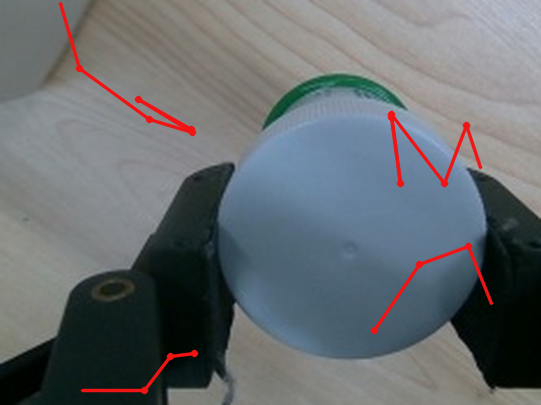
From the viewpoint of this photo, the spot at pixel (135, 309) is 6.8 centimetres away.
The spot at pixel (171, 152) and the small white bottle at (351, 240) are 14.1 centimetres apart.
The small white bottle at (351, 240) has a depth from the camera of 8.1 centimetres.
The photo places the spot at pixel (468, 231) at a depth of 8.0 centimetres.
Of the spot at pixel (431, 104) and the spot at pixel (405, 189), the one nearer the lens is the spot at pixel (405, 189).
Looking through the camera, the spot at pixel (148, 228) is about 22.1 centimetres away.
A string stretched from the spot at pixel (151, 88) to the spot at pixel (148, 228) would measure 6.1 centimetres.
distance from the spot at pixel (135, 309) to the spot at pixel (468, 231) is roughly 5.3 centimetres
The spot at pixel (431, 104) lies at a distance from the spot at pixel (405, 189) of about 12.3 centimetres.
